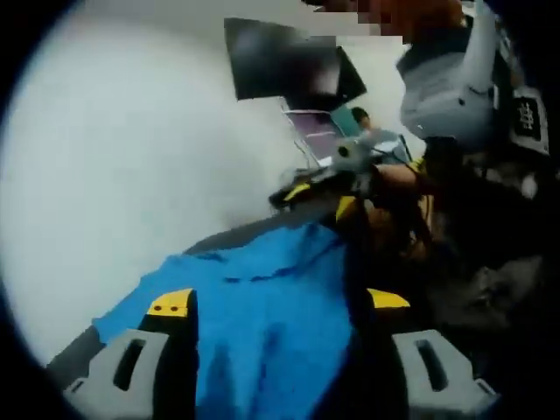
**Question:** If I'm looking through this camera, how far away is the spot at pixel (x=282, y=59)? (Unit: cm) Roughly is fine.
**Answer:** ~51 centimetres

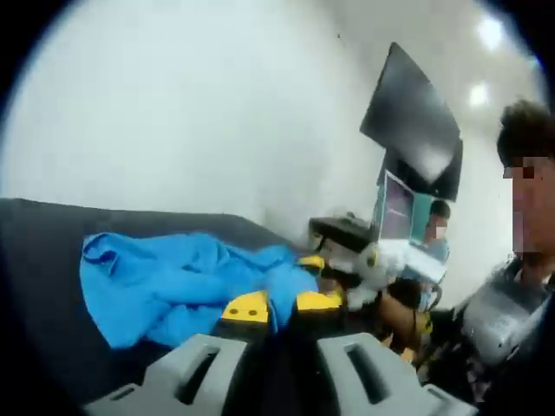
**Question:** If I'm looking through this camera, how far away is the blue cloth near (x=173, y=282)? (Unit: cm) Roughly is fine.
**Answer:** ~22 centimetres

